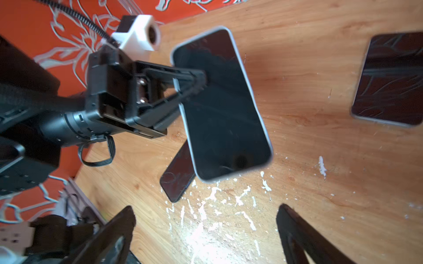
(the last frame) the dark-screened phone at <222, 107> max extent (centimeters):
15
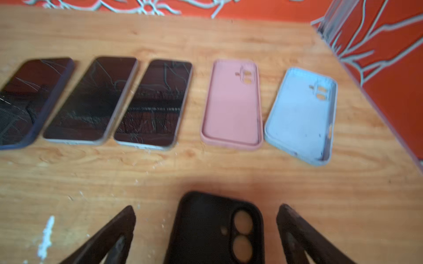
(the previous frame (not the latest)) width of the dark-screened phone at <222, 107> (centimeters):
7
